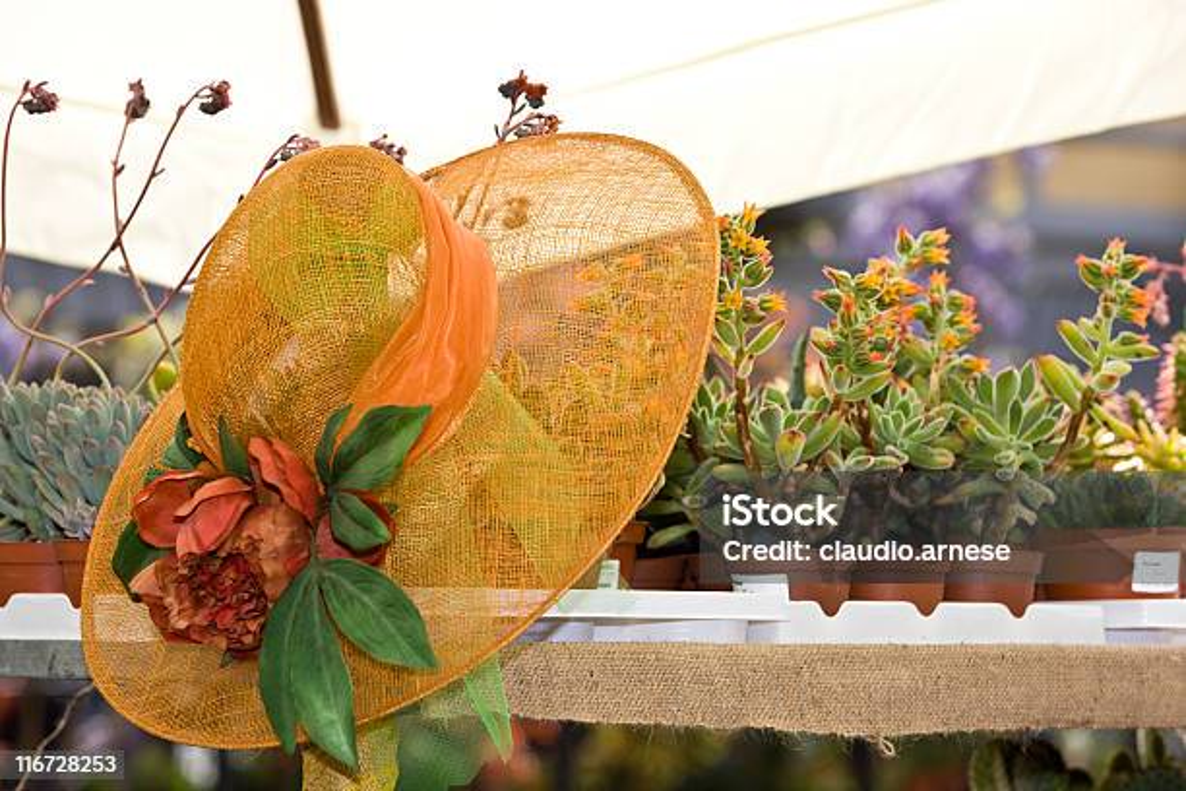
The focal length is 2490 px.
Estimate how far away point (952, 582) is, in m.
1.618
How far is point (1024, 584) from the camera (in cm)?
161.1
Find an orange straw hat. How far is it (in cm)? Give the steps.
Location: (460, 338)
Endpoints: (105, 693), (675, 163)
Apparent span = sqrt((675 - 105)^2 + (693 - 163)^2) = 778 px
Real span ≈ 42.1 cm
Depth = focal length * real span / apparent span = 2490 * 42.1 / 778 = 134.7 cm
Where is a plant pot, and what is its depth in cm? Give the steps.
Location: (1103, 563)
Endpoints: (1043, 570), (1185, 551)
Apparent span = sqrt((1185 - 1043)^2 + (570 - 551)^2) = 143 px
Real span ≈ 9.5 cm
Depth = focal length * real span / apparent span = 2490 * 9.5 / 143 = 165.4 cm
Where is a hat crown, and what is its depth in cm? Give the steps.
Location: (301, 297)
Endpoints: (212, 452), (382, 158)
Apparent span = sqrt((382 - 212)^2 + (452 - 158)^2) = 340 px
Real span ≈ 18.4 cm
Depth = focal length * real span / apparent span = 2490 * 18.4 / 340 = 134.8 cm
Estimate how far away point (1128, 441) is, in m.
1.821
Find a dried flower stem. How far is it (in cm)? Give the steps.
Location: (111, 247)
Endpoints: (14, 379), (208, 84)
Apparent span = sqrt((208 - 14)^2 + (379 - 84)^2) = 353 px
Real span ≈ 24.9 cm
Depth = focal length * real span / apparent span = 2490 * 24.9 / 353 = 175.6 cm
